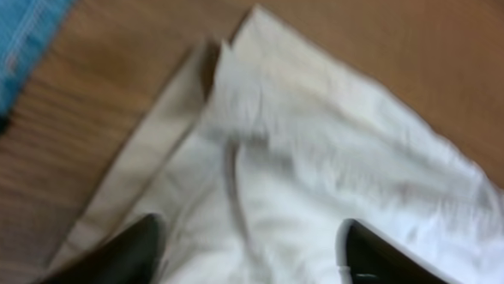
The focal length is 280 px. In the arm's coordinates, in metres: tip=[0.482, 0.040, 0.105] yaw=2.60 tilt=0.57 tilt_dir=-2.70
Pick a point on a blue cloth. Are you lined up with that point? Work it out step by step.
Blue cloth: at (25, 1)
Spot straight below the gripper: (200, 179)
Error right in the image: about -0.102 m
Error up in the image: about 0.107 m
Image right, in the arm's axes = (cos(yaw), sin(yaw)) = (cos(2.60), sin(2.60)) = (-0.857, 0.516)
Image up, in the arm's axes = (-sin(yaw), cos(yaw)) = (-0.516, -0.857)
Move = error right * image right + error up * image up = -0.102 * (-0.857, 0.516) + 0.107 * (-0.516, -0.857) = (0.032, -0.144) m
Target = tip + move = (0.482, 0.040) + (0.032, -0.144) = (0.514, -0.104) m
Distance to move = sqrt(0.032^2 + (-0.144)^2) = 0.148 m
Lined up (within 0.02 m)? 0.148 >= 0.02, so no
